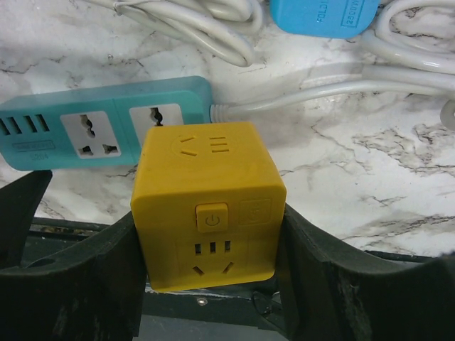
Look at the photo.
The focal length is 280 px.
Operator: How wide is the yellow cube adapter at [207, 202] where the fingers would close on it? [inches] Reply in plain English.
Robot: The yellow cube adapter at [207, 202] is roughly 2.3 in across.
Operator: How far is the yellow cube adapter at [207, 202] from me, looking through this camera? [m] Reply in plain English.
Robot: From the viewpoint of this photo, the yellow cube adapter at [207, 202] is 0.105 m away.
